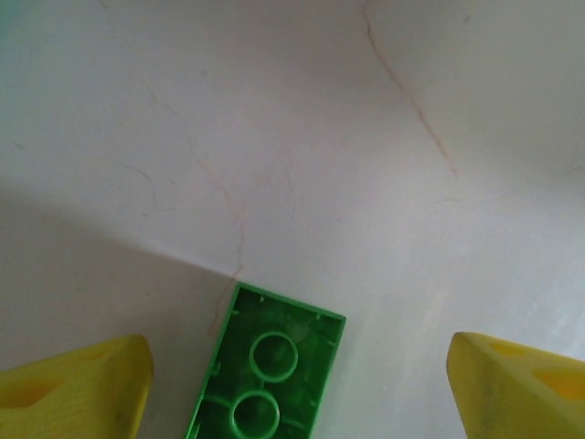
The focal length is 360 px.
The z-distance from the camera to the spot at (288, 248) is 5 in.
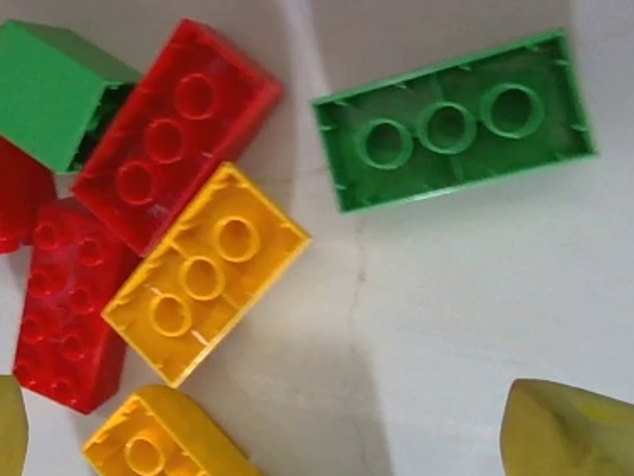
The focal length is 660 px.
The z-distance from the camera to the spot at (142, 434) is 8 in.
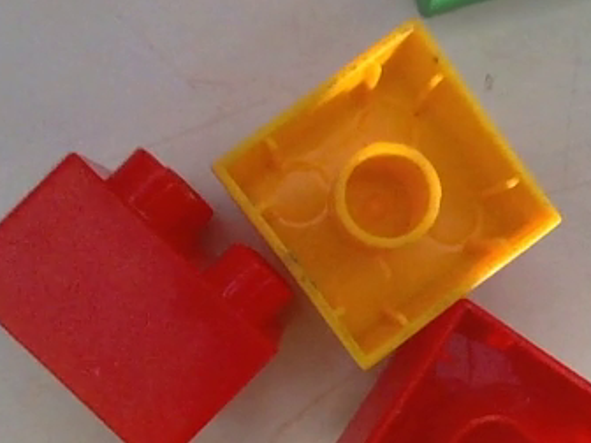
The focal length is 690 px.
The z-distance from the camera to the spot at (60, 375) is 3 in.
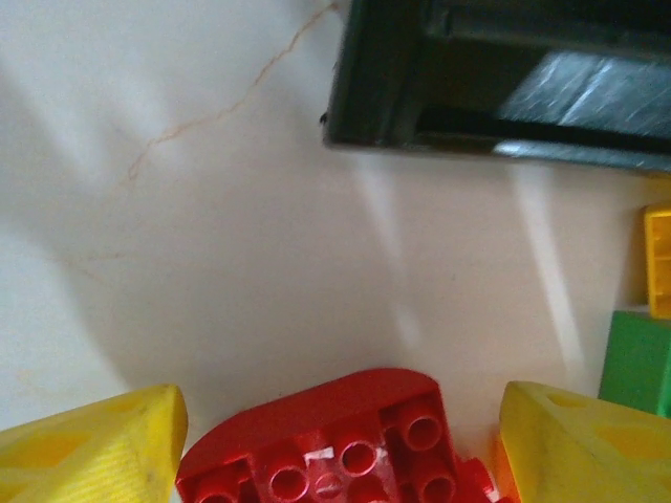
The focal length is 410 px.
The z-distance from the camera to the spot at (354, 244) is 4 in.
